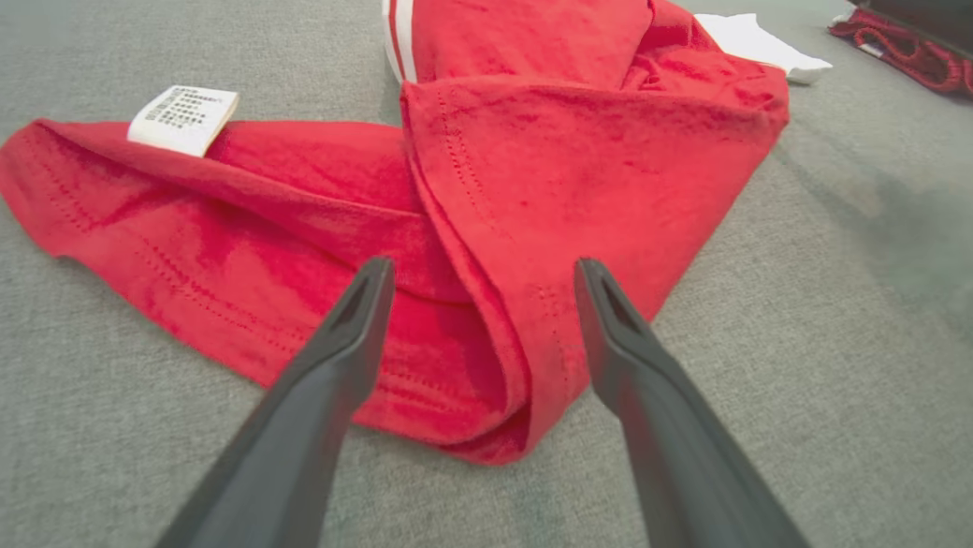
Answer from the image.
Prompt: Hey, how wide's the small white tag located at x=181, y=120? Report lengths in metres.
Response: about 0.029m

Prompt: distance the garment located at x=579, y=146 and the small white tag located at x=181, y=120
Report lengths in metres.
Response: about 0.143m

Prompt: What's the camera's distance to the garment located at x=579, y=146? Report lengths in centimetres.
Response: about 17.3cm

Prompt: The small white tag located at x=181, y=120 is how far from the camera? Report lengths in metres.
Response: about 0.155m

